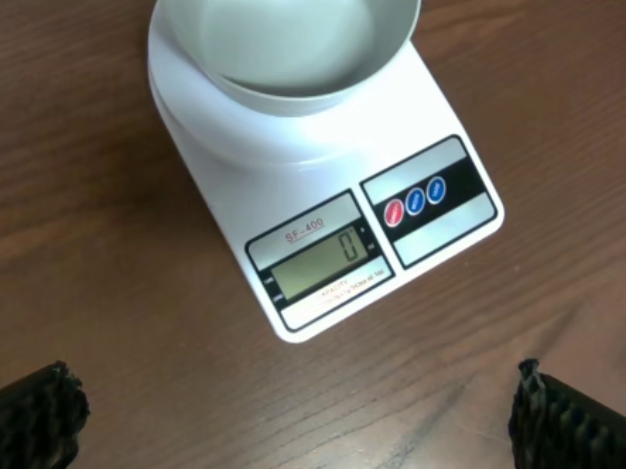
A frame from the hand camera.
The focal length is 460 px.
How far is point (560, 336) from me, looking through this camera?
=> Point (560, 336) has a depth from the camera of 27.8 centimetres.
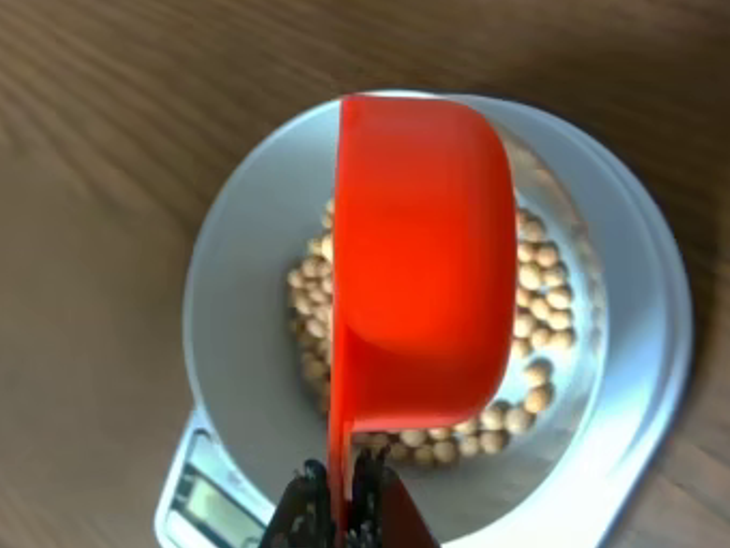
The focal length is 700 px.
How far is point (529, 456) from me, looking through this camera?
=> Point (529, 456) has a depth from the camera of 19.2 centimetres.
